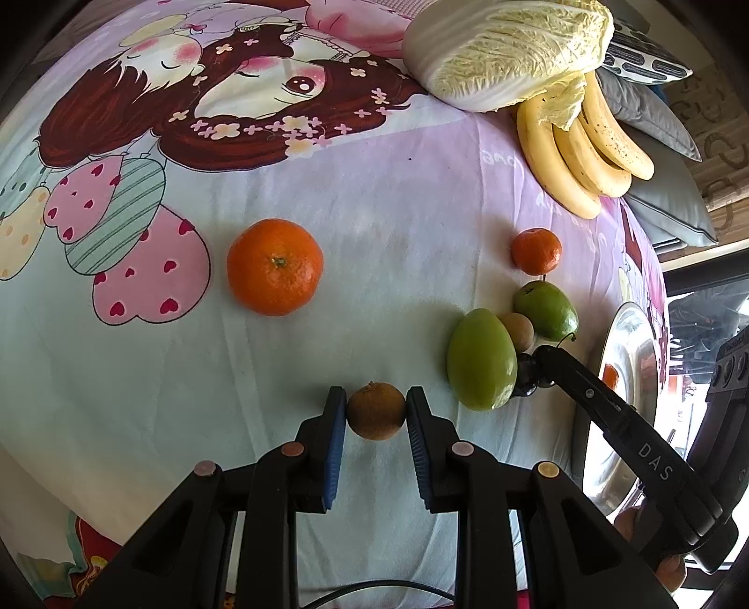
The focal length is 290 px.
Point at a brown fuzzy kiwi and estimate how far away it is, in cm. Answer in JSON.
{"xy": [375, 411], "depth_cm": 10.6}
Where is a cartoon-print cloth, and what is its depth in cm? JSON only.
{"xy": [188, 123], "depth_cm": 11.4}
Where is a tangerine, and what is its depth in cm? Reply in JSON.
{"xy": [274, 263], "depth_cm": 9.7}
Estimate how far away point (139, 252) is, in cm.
10.0
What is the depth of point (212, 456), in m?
0.103
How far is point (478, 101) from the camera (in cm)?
16.5
